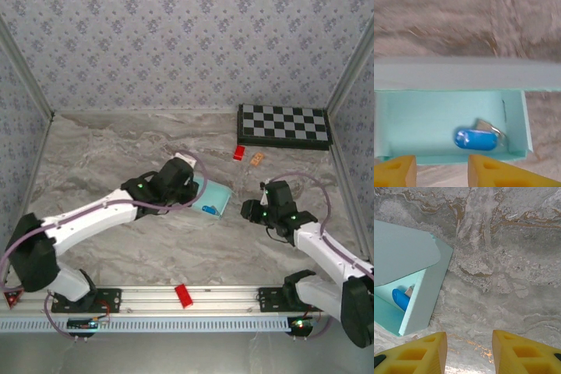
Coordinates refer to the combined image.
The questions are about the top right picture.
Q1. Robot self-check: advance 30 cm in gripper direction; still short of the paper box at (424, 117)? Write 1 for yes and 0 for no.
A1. 0

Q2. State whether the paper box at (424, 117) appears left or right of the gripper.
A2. Compared with the jaws, the paper box at (424, 117) is off to the left.

